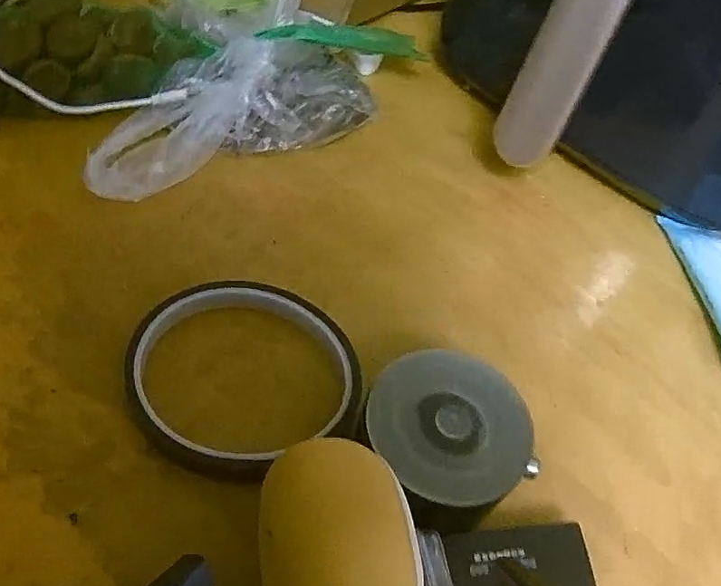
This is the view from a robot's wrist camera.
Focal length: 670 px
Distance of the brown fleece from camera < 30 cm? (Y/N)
not in view

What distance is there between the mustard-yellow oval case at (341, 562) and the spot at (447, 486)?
4.9 cm

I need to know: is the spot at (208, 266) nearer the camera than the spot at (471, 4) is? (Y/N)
Y

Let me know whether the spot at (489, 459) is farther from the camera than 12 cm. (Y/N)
Y

